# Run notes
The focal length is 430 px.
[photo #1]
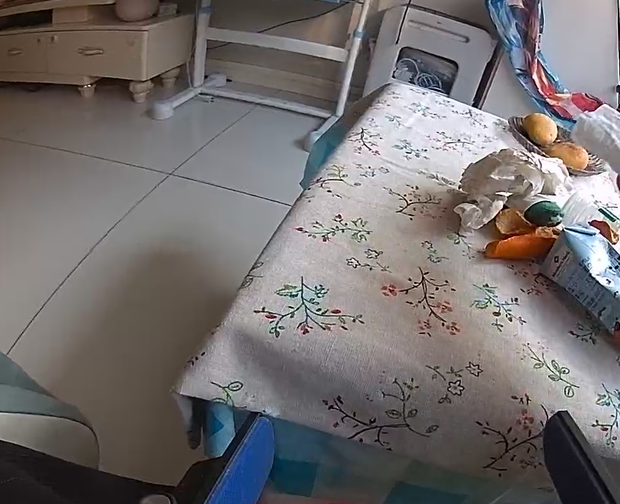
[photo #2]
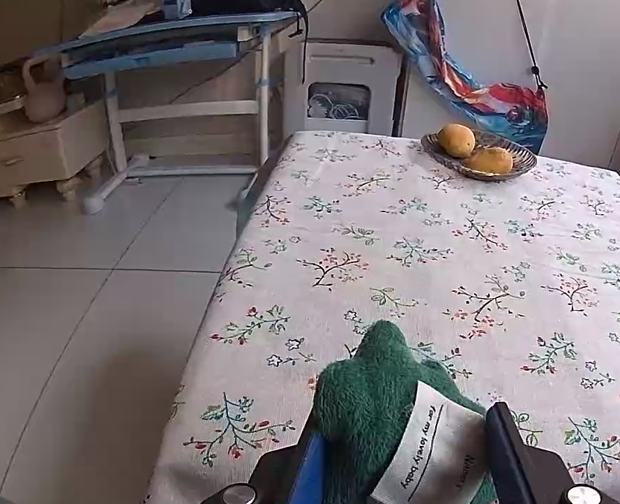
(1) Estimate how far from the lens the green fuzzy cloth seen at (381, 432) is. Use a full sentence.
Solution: The green fuzzy cloth seen at (381, 432) lies at roughly 0.103 metres from the camera.
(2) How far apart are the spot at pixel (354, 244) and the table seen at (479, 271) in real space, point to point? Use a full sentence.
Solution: distance from the spot at pixel (354, 244) to the table seen at (479, 271) is roughly 0.106 metres
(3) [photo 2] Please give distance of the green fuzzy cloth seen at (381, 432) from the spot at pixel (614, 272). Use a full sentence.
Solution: The Euclidean distance from the green fuzzy cloth seen at (381, 432) to the spot at pixel (614, 272) measures 0.346 metres.
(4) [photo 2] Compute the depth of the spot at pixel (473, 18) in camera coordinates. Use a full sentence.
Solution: The z-distance from the camera to the spot at pixel (473, 18) is 1.096 metres.
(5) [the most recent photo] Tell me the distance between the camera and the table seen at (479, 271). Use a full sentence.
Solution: The image puts the table seen at (479, 271) at a depth of 0.327 metres.
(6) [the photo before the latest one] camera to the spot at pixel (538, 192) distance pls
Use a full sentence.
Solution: From the lens, the spot at pixel (538, 192) is about 0.314 metres away.
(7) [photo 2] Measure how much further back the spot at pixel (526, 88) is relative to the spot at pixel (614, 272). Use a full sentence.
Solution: The depth gap between the spot at pixel (614, 272) and the farther spot at pixel (526, 88) is 0.843 metres.
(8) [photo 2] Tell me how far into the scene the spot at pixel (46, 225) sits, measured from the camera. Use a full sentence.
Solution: The depth at the spot at pixel (46, 225) is 1.301 metres.
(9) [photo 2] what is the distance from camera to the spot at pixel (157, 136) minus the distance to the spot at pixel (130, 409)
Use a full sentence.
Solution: Along the viewing axis, the spot at pixel (157, 136) lies beyond the spot at pixel (130, 409) by 0.891 metres.
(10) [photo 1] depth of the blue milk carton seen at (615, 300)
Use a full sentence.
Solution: By my estimate, the blue milk carton seen at (615, 300) is 0.235 metres from the camera.
